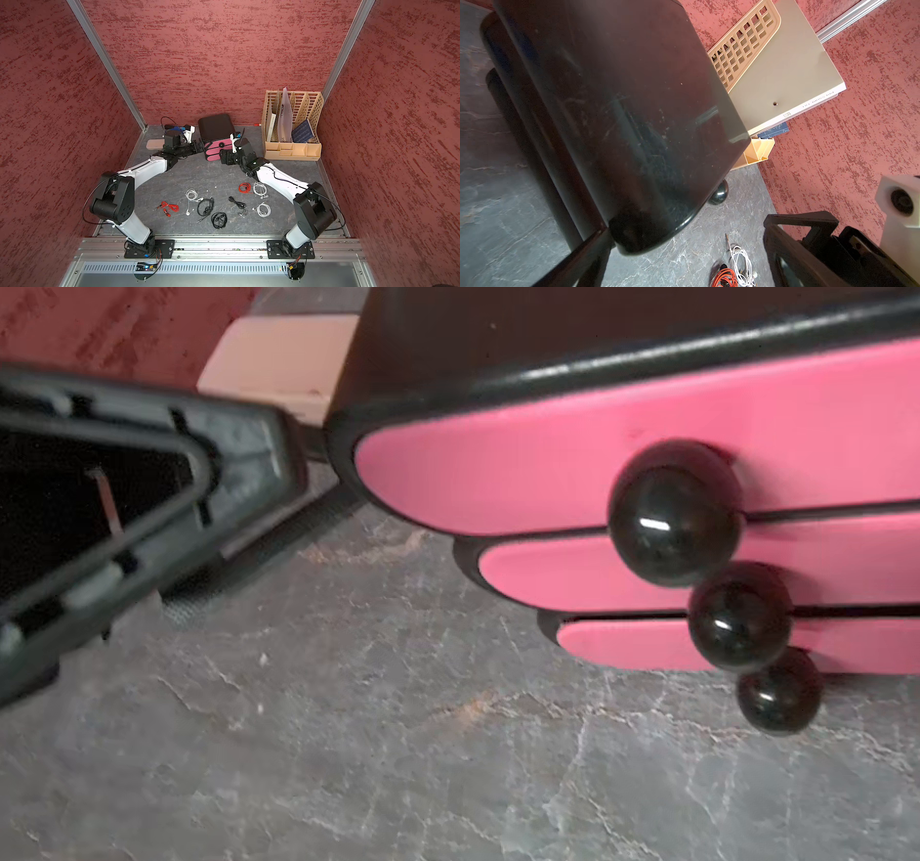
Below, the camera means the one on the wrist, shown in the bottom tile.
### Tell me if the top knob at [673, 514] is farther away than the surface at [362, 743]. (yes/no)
no

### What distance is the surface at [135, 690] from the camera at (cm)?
50.5 cm, roughly.

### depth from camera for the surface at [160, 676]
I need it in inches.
That's 19.5 in.

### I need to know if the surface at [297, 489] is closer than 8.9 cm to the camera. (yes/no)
no

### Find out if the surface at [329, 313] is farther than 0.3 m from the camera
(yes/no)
yes

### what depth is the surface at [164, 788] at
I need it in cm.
Somewhere near 45.0 cm.

